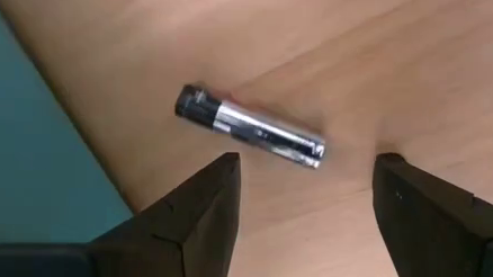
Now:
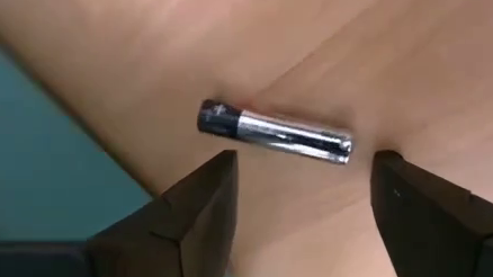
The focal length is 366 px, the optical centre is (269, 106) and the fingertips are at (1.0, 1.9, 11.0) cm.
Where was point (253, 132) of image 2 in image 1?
[230, 124]
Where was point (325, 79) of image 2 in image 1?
[313, 81]
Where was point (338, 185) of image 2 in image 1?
[303, 188]
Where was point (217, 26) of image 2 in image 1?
[217, 9]
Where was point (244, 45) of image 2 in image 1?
[240, 33]
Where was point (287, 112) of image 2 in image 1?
[268, 108]
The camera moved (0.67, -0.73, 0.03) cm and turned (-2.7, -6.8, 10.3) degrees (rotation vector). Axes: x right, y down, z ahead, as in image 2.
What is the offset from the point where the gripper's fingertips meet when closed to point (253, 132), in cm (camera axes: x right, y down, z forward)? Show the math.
Same point in image 1: (230, 124)
Lens distortion: small
Corrected for the turn = (230, 124) rotated by (2.7, 6.8, -10.3) degrees = (276, 110)
Disparity in x = 276 − 253 = 23 px
Pixels from centre = 276 − 269 = 7 px
Depth = (focal length × move right − pixels from centre × move ahead) ÷ disparity = (366 × 0.67 − 7 × 0.03) ÷ 23 = (245.22 − 0.21) ÷ 23 = 245.01 ÷ 23 = 10.7 cm
Right of the camera = (x − centre x) × depth ÷ focal length = (253 − 269) × 10.7 ÷ 366 = -0.5 cm
Down from the camera = (y − centre y) × depth ÷ focal length = (132 − 106) × 10.7 ÷ 366 = 0.8 cm
Offset = (right, down, depth) − fingertips = (-0.5, 0.8, 10.7) − (1.0, 1.9, 11.0) = (-1.5, -1.1, -0.3) cm
If I closed now, would that point be between the fingertips? maybe
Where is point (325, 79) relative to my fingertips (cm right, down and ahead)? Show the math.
Same point in image 1: (313, 81)
Lens distortion: small
Corrected for the turn = (313, 81) rotated by (2.7, 6.8, -10.3) degrees = (351, 51)
Disparity in y = 51 − 79 = -28 px
Pixels from centre = 51 − 106 = -55 px
Depth = (focal length × move down − pixels from centre × move ahead) ÷ disparity = (366 × (-0.73) − (-55) × 0.03) ÷ (-28) = (-267.18 − (-1.65)) ÷ (-28) = -265.53 ÷ (-28) = 9.5 cm
Right of the camera = (x − centre x) × depth ÷ focal length = (325 − 269) × 9.5 ÷ 366 = 1.5 cm
Down from the camera = (y − centre y) × depth ÷ focal length = (79 − 106) × 9.5 ÷ 366 = -0.7 cm
Offset = (right, down, depth) − fingertips = (1.5, -0.7, 9.5) − (1.0, 1.9, 11.0) = (0.5, -2.6, -1.5) cm
If I closed now, would that point be between the fingertips? no
